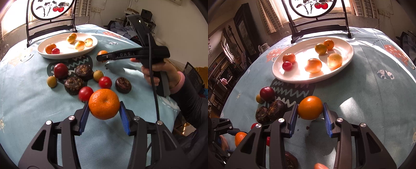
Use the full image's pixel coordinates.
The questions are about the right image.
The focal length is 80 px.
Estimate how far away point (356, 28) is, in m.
0.403
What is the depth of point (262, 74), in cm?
29.1
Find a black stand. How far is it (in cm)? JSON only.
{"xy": [318, 27], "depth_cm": 39.7}
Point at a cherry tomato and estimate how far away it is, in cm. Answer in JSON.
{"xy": [287, 66], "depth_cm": 22.3}
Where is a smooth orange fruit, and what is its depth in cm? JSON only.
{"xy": [310, 107], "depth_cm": 10.2}
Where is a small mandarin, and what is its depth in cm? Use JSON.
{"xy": [289, 58], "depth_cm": 23.6}
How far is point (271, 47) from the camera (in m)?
0.531
